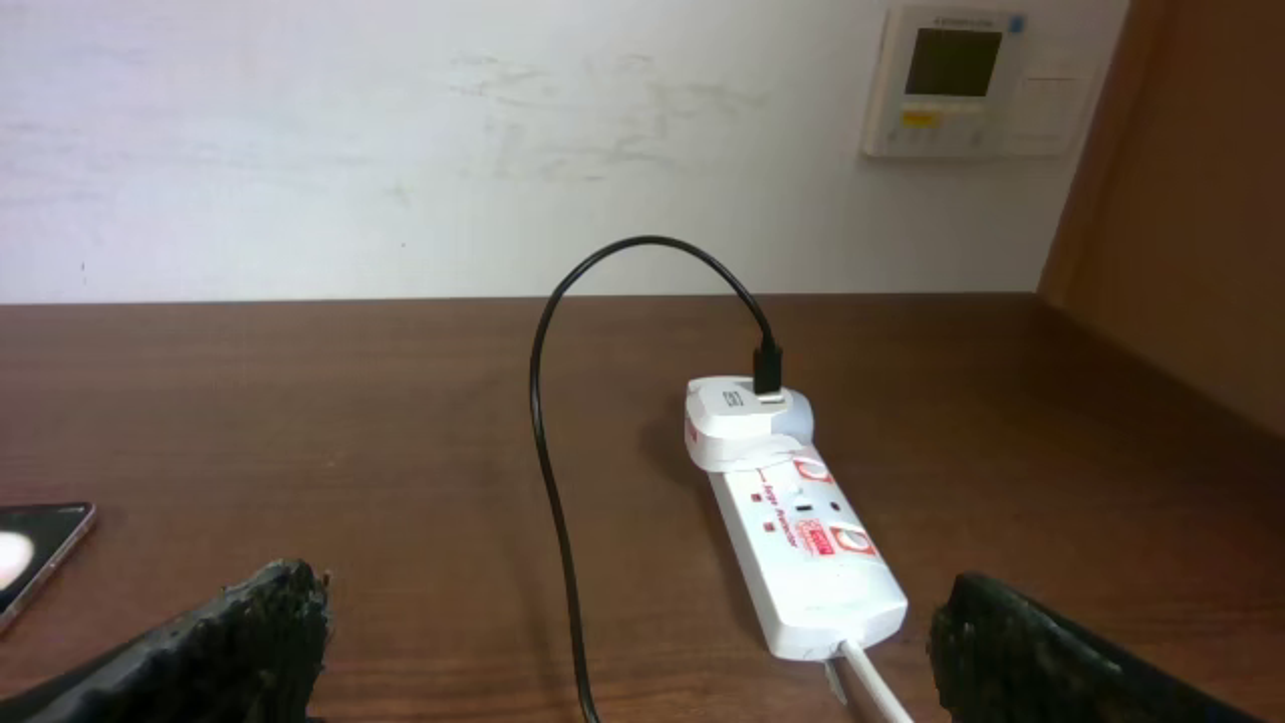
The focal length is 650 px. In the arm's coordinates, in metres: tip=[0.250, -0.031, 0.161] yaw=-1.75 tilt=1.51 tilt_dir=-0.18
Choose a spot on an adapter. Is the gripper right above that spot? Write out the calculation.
Adapter: pixel (747, 418)
Going straight down, the gripper lands: below the picture
Gap right in the picture ≈ 0.062 m
Gap up in the picture ≈ 0.228 m
Picture right, in the arm's axes = (cos(yaw), sin(yaw)) = (cos(-1.75), sin(-1.75)) = (-0.178, -0.984)
Picture up, in the arm's axes = (-sin(yaw), cos(yaw)) = (0.984, -0.178)
Move = gap right × picture right + gap up × picture up = 0.062 × (-0.178, -0.984) + 0.228 × (0.984, -0.178) = (0.213, -0.102) m
Goal = tip + move = (0.250, -0.031) + (0.213, -0.102) = (0.463, -0.133) m
Distance to move = √(0.213² + (-0.102)²) = 0.236 m
Lined up (within 0.02 m)? 0.236 ≥ 0.02, so no
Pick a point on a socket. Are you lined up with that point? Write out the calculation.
Socket: pixel (806, 551)
Going straight down, the gripper lands: below the picture
Gap right in the picture ≈ 0.085 m
Gap up in the picture ≈ 0.164 m
Picture right, in the arm's axes = (cos(yaw), sin(yaw)) = (cos(-1.75), sin(-1.75)) = (-0.178, -0.984)
Picture up, in the arm's axes = (-sin(yaw), cos(yaw)) = (0.984, -0.178)
Move = gap right × picture right + gap up × picture up = 0.085 × (-0.178, -0.984) + 0.164 × (0.984, -0.178) = (0.146, -0.113) m
Goal = tip + move = (0.250, -0.031) + (0.146, -0.113) = (0.396, -0.144) m
Distance to move = √(0.146² + (-0.113)²) = 0.185 m
Lined up (within 0.02 m)? 0.185 ≥ 0.02, so no
